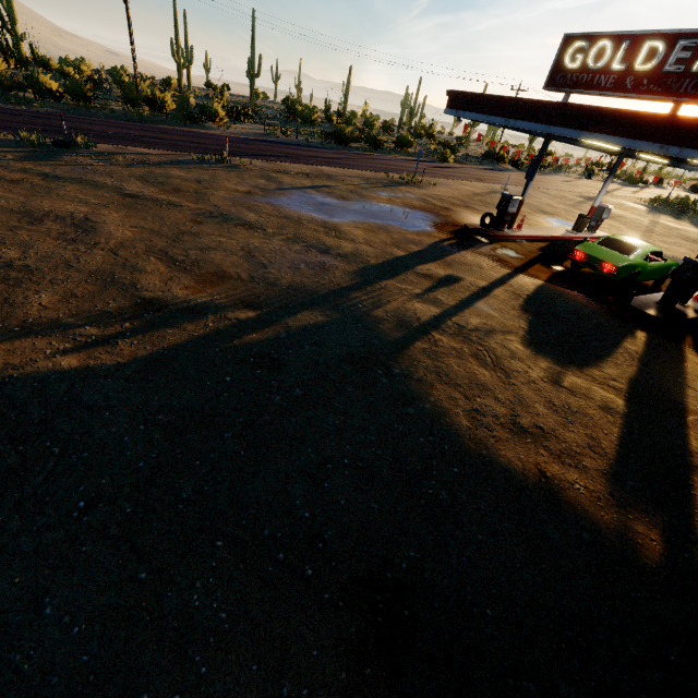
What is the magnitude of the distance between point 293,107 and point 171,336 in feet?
176

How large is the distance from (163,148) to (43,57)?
4140cm

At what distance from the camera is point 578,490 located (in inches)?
186

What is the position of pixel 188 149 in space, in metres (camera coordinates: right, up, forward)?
(-8.40, 10.40, 18.23)

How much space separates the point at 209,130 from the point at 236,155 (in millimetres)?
9974

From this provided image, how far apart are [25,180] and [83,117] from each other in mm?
14641

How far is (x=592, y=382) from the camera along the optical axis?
7.10 meters

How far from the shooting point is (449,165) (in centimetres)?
3462

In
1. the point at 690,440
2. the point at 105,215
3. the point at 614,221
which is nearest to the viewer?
the point at 690,440

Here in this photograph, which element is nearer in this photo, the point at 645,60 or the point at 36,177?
the point at 645,60

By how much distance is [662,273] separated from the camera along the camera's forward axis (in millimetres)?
13211

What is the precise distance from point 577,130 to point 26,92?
36248 millimetres

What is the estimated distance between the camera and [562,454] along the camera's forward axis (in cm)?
525

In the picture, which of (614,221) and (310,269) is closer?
(310,269)

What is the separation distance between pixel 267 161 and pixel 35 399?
61.4 feet

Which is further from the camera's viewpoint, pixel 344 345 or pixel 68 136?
pixel 68 136

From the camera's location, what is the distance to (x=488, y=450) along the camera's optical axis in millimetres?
5121

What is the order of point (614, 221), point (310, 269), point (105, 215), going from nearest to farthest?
point (310, 269), point (105, 215), point (614, 221)

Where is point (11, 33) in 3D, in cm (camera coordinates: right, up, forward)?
(-3536, 3308, 3656)

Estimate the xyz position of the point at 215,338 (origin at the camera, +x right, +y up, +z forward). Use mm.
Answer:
(-2394, 186, 6254)

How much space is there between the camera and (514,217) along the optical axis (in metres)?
16.2

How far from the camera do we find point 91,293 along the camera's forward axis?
672 cm

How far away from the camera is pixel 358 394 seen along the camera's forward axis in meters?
5.65
